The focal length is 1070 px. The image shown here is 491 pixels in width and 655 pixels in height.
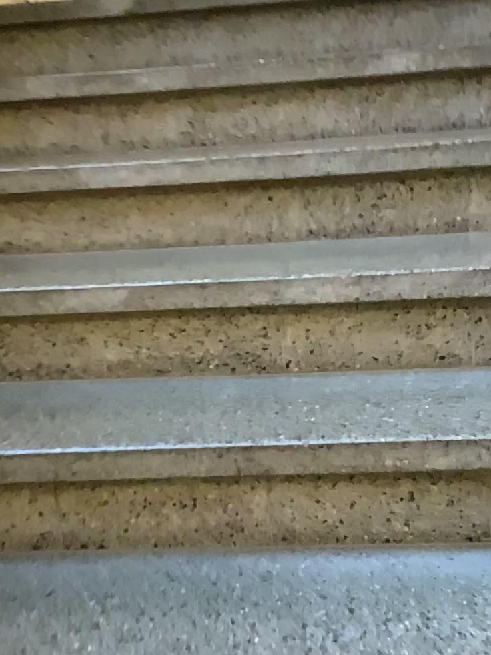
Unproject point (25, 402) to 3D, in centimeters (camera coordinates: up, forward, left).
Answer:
(-12, 169, 34)

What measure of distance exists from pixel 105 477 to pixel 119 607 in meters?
0.20

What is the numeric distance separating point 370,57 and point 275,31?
29cm

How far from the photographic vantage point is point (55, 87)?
2376mm

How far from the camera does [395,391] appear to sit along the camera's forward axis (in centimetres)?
151

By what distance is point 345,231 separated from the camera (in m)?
1.93

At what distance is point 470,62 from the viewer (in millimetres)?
2124

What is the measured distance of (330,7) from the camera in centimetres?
244

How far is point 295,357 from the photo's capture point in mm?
1717

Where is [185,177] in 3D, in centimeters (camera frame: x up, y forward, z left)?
(29, 205, 11)

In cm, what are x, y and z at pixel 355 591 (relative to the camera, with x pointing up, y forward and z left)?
(-33, 133, -14)

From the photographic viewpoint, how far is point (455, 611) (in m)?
1.25

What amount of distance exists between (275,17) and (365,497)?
137 centimetres

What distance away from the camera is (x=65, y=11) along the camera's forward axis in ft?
8.67

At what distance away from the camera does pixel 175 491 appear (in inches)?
58.6

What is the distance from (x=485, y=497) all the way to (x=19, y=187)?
1.16 m
